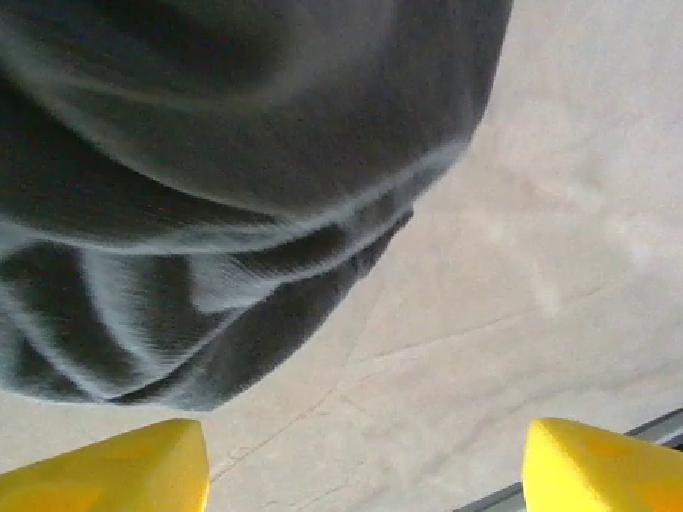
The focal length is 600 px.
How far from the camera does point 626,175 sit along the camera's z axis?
0.695 feet

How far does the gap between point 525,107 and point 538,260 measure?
0.06 m

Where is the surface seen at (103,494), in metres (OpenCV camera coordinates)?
(-0.027, 0.027, 0.070)

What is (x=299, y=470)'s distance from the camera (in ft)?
0.68

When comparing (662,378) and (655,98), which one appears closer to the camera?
(655,98)

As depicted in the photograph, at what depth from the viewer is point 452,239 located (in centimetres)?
19.0

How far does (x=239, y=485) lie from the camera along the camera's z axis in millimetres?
197

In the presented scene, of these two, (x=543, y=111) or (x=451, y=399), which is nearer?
(x=543, y=111)

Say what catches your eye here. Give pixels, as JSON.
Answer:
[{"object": "t-shirt", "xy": [188, 88]}]

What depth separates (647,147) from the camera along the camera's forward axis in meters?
0.21

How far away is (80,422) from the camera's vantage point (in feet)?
0.53

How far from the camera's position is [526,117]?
18.1 cm

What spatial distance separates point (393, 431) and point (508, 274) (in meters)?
0.07

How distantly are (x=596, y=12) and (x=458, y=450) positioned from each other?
0.17 m

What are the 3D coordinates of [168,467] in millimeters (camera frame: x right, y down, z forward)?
(-23, 28, 79)

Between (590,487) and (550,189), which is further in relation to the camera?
(550,189)

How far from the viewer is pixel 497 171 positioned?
0.609 feet

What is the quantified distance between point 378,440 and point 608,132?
0.444 ft
